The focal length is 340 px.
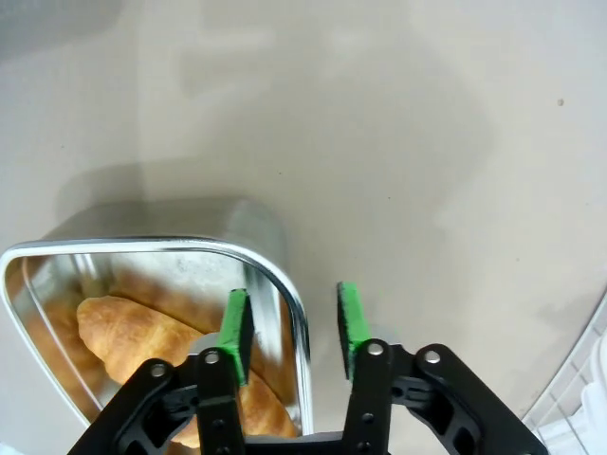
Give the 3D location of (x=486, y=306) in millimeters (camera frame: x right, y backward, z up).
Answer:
(104, -175, -41)

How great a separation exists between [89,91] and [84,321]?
4.45 inches

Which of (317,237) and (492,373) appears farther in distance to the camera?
(492,373)

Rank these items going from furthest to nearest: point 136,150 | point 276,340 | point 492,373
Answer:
point 492,373 > point 276,340 > point 136,150

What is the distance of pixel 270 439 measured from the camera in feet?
0.25

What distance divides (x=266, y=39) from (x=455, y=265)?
13.6 centimetres

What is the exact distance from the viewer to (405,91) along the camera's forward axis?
12.4 centimetres

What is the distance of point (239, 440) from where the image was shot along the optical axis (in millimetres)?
70

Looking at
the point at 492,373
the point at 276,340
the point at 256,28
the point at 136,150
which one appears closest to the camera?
the point at 256,28

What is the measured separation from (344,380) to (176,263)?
0.410 feet

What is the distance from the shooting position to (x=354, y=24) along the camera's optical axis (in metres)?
0.11

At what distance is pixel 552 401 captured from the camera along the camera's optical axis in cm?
22.9

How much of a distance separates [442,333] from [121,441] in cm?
17.1

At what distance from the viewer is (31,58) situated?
0.11 m

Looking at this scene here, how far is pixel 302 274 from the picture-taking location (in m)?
0.16

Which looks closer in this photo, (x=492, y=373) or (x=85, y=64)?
(x=85, y=64)

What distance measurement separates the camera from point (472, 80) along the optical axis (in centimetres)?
12.0

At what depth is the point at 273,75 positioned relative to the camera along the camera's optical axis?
4.81 inches

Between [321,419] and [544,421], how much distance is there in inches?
9.10

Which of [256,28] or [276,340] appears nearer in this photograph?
[256,28]

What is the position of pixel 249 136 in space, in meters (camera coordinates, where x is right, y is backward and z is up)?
(-0.021, -0.134, 0.039)

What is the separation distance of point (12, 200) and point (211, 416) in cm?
17.0

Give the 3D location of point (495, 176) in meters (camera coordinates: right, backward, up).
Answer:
(0.088, -0.140, 0.026)
